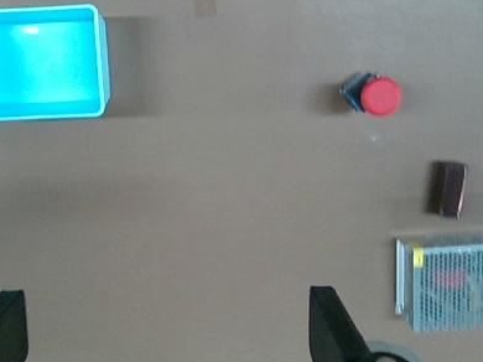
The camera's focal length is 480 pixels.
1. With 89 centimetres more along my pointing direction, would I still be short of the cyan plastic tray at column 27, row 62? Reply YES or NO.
NO
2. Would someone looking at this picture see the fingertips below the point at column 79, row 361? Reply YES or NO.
NO
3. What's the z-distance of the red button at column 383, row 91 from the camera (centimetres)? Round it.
about 46 centimetres
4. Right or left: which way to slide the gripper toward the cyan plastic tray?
left
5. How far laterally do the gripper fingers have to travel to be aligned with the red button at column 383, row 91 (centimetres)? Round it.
19 centimetres to the right
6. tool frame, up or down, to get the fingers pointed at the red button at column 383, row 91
up
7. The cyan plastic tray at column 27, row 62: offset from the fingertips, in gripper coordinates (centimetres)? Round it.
18 centimetres to the left; 9 centimetres up; 38 centimetres forward
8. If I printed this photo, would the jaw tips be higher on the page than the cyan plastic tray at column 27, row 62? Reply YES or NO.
NO
